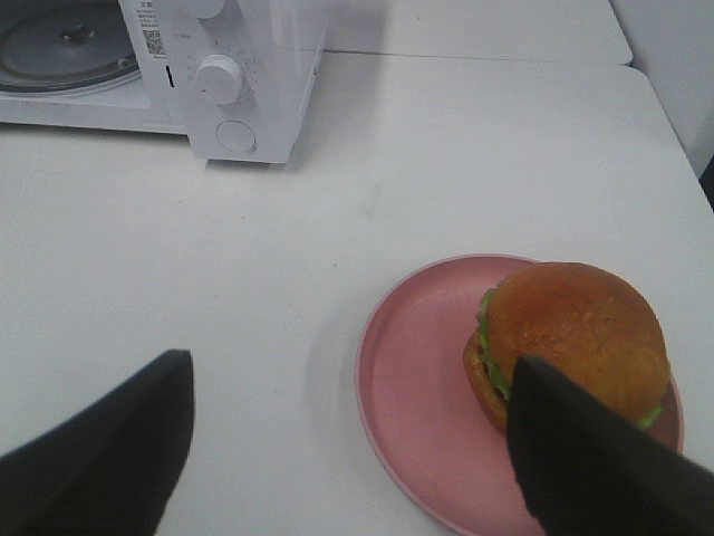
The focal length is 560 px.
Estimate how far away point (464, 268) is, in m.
0.42
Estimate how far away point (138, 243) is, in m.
0.48
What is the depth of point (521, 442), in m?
0.12
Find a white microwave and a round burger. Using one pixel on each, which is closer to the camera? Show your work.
White microwave: pixel (240, 78), depth ~ 45.6 cm
Round burger: pixel (580, 335), depth ~ 29.3 cm
Depths: 29.3 < 45.6
Answer: round burger
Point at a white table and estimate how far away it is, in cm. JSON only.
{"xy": [279, 268], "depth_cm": 45.8}
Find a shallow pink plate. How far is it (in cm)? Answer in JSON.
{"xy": [418, 413], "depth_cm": 36.2}
